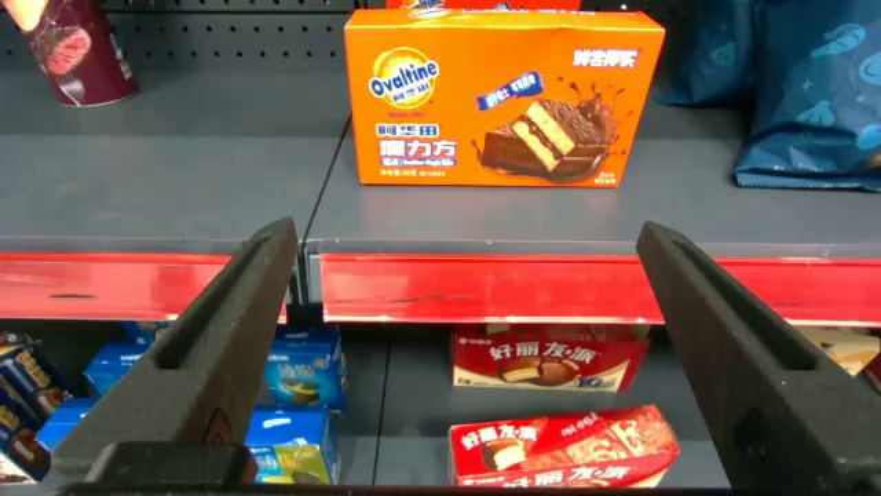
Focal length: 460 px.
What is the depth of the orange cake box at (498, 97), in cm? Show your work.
Physical size ≈ 17.6 cm
Endpoints: (352, 95), (645, 99)
Size in the image = √((645 - 352)² + (99 - 95)²) = 293 px
Distance = focal length × physical size / size in the image = 460 × 17.6 / 293 = 27.6 cm
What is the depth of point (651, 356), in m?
0.73
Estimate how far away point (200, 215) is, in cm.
28.3
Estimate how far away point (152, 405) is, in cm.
6.9
